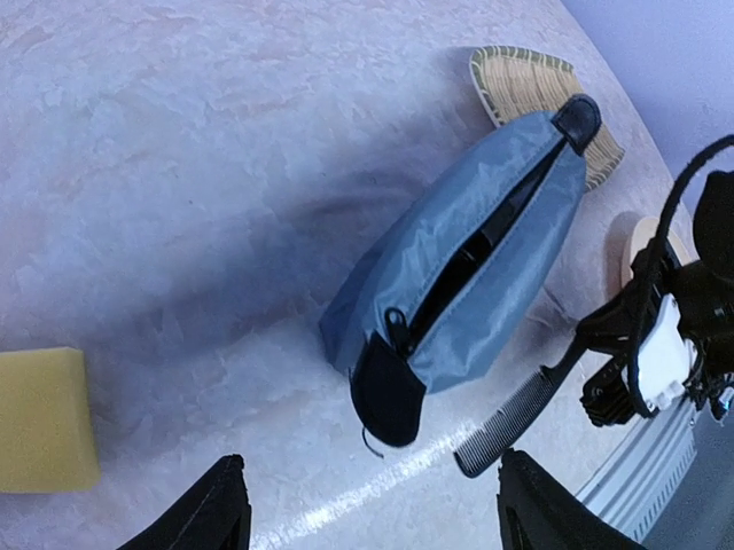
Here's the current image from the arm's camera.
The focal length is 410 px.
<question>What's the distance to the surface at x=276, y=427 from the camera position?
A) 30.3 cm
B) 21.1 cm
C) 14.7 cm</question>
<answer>B)</answer>
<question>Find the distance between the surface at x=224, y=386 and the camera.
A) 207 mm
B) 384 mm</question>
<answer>A)</answer>
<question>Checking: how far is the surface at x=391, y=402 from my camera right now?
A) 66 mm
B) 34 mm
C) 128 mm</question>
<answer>C)</answer>
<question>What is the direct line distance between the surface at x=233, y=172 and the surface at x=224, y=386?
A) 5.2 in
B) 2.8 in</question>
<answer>A)</answer>
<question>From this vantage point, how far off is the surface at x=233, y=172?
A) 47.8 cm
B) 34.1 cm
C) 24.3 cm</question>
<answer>C)</answer>
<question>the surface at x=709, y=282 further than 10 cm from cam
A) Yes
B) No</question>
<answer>A)</answer>
